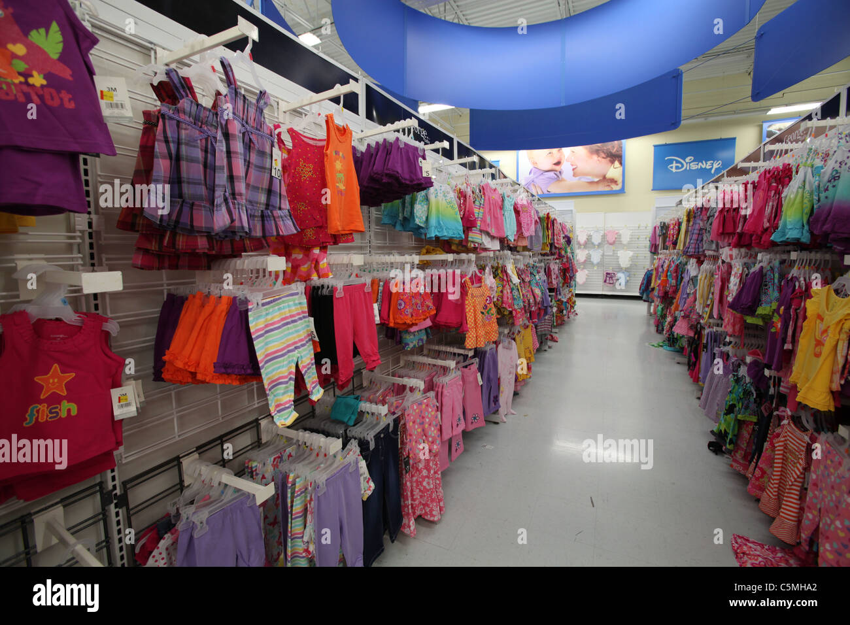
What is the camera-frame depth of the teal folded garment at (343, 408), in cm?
248.0
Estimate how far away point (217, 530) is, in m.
1.57
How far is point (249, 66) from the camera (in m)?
1.78
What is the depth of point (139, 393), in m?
1.50
